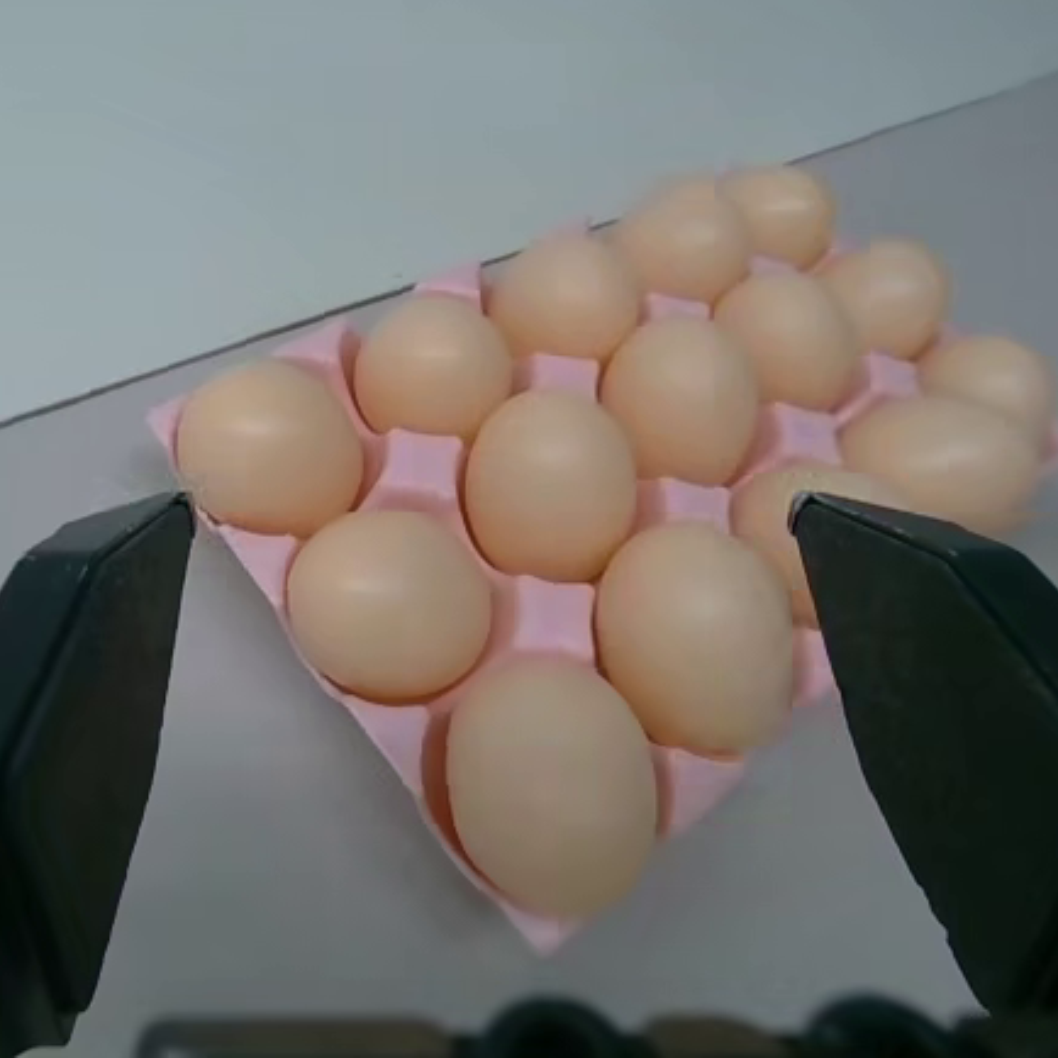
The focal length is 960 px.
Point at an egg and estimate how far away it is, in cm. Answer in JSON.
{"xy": [269, 454], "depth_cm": 21.4}
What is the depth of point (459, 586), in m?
0.203
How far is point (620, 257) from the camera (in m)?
0.274
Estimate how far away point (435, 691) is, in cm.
19.9
